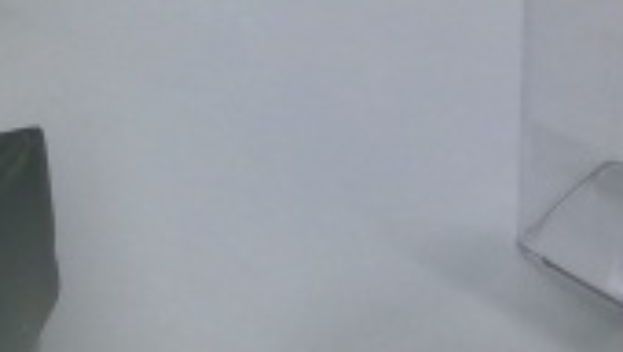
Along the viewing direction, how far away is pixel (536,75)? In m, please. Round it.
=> Around 0.21 m
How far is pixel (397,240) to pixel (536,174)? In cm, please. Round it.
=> Around 5 cm
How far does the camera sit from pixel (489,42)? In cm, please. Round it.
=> Around 35 cm
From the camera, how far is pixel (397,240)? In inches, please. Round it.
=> Around 10 in
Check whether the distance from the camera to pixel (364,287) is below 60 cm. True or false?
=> True
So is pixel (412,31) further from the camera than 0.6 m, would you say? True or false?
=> False
